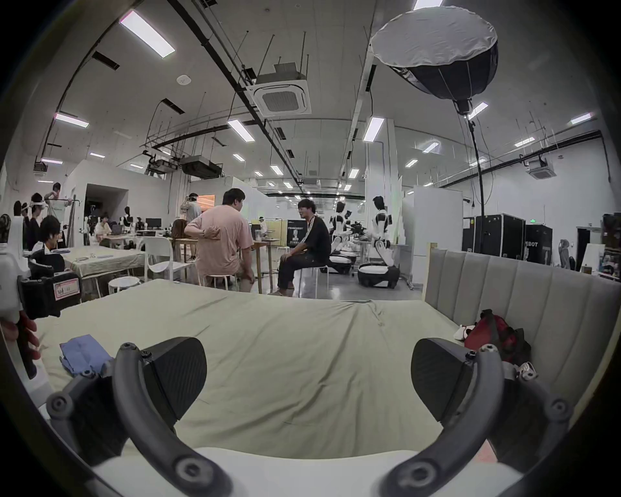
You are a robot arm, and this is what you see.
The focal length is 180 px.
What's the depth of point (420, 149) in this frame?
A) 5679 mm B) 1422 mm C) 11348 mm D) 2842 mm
A) 5679 mm

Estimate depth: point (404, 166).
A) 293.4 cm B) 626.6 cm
B) 626.6 cm

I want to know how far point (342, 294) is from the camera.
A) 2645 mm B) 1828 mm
A) 2645 mm

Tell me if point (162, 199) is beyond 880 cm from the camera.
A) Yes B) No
B) No

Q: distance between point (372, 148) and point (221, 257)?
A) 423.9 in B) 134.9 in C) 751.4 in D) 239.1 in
D) 239.1 in

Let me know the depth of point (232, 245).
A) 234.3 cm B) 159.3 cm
B) 159.3 cm

